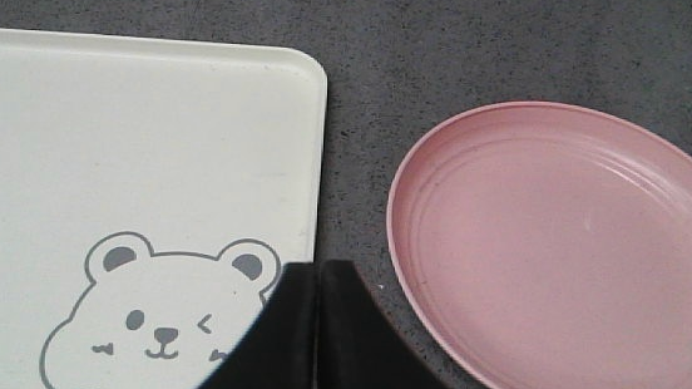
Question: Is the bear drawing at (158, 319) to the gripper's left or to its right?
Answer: Left

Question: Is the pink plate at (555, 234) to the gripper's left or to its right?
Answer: Right

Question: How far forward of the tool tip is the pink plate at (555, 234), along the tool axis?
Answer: 20.9 cm

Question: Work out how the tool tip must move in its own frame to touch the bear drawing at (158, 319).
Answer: Left 8.0 cm, down 12.1 cm, forward 16.3 cm

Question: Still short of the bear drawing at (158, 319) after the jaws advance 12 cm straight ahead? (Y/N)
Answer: Y

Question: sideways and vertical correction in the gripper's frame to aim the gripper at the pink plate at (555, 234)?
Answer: Right 13.5 cm, down 9.9 cm

